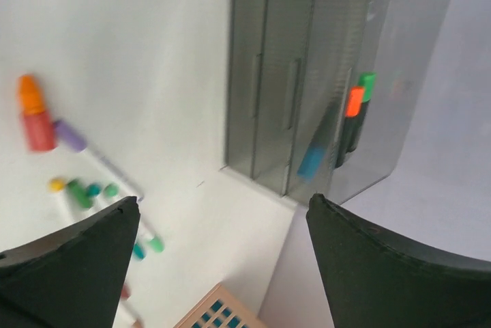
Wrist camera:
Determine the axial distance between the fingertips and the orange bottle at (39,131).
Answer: 0.084 m
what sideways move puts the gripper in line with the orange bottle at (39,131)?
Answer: 0.144 m to the left
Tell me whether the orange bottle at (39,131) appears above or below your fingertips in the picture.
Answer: above
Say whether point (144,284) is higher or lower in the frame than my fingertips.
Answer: lower
